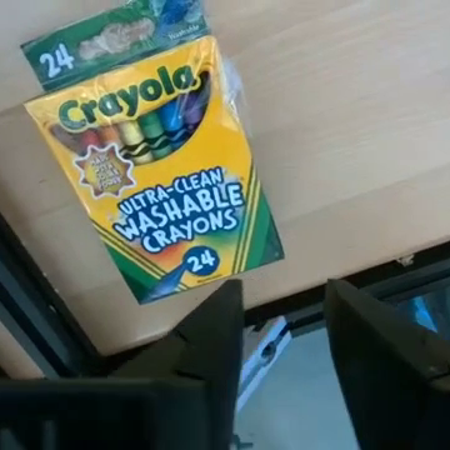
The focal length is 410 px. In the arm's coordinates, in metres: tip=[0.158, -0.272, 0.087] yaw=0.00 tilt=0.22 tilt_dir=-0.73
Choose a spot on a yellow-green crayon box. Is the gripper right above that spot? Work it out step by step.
Yellow-green crayon box: pixel (150, 158)
Where the gripper would land: (239, 201)
Offset right in the image: about -0.034 m
Offset up in the image: about 0.019 m
Image right, in the arm's axes = (cos(yaw), sin(yaw)) = (cos(0.00), sin(0.00)) = (1.000, 0.000)
Image up, in the arm's axes = (-sin(yaw), cos(yaw)) = (0.000, 1.000)
Move = offset right * image right + offset up * image up = -0.034 * (1.000, 0.000) + 0.019 * (0.000, 1.000) = (-0.034, 0.019) m
New position = tip + move = (0.158, -0.272) + (-0.034, 0.019) = (0.124, -0.253) m
Length of the move = sqrt((-0.034)^2 + 0.019^2) = 0.039 m
Lined up (within 0.02 m)? 0.039 >= 0.02, so no
